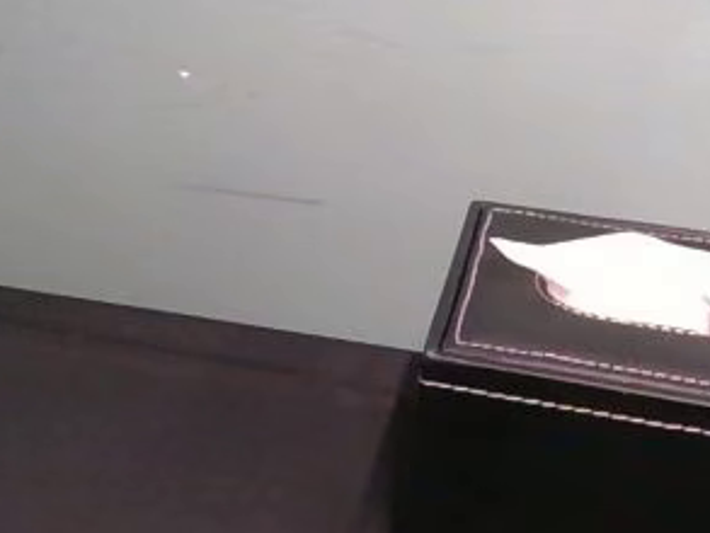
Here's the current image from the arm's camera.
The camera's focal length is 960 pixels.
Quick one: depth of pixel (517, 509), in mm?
316
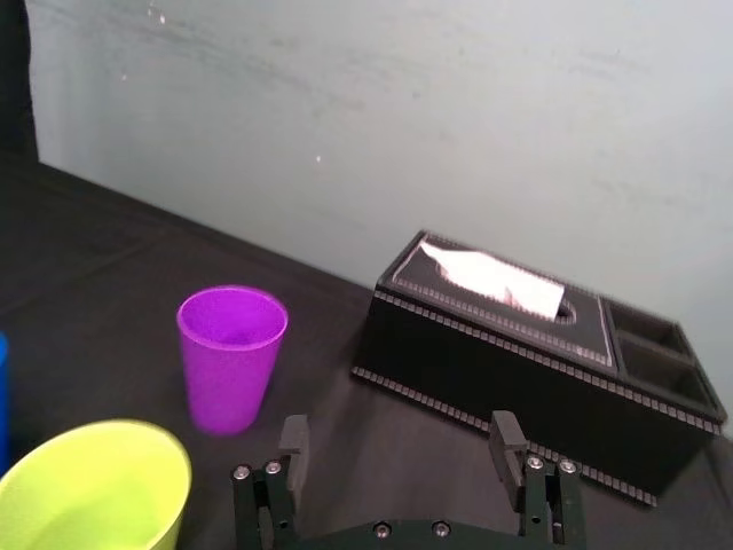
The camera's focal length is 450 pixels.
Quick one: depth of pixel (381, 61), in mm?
641
